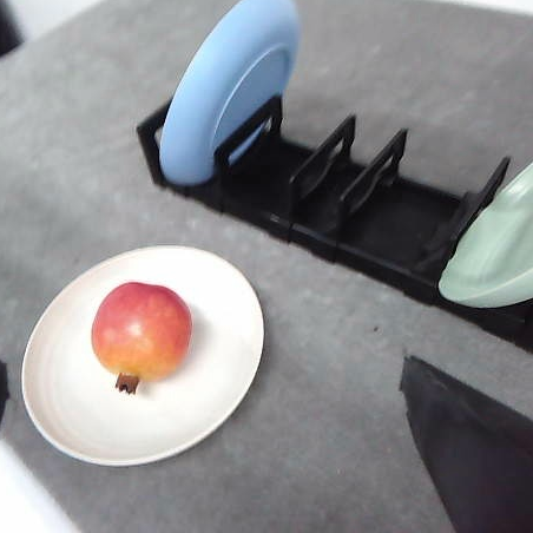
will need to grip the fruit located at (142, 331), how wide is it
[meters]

0.080m.

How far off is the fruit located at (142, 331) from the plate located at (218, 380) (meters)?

0.078m.

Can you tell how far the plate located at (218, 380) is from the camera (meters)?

0.423m.

